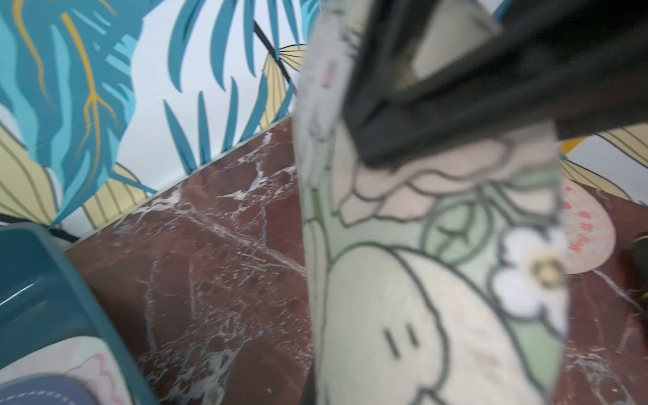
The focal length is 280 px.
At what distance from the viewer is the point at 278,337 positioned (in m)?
0.260

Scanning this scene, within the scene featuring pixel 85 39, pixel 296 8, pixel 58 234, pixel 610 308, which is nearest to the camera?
pixel 610 308

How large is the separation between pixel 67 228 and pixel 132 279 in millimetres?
150

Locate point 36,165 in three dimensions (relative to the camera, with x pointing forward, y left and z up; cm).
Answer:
(33.4, 33.7, 4.1)

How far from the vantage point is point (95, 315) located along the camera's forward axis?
210 millimetres

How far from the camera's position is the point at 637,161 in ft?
1.174

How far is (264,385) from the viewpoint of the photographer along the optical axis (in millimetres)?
235

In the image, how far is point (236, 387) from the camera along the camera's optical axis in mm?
236

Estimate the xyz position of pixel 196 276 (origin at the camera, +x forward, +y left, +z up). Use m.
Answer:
(0.312, 0.141, -0.077)

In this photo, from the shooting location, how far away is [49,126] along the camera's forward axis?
0.329 metres

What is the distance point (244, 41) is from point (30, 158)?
318mm

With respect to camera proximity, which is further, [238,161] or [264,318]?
[238,161]

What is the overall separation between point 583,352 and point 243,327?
302 millimetres

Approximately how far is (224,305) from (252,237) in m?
0.082

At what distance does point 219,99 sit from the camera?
0.466 metres

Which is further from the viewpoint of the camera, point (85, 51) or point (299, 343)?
point (85, 51)

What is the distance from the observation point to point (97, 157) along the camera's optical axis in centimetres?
37.5

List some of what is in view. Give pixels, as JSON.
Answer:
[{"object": "floral coaster", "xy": [429, 320]}]
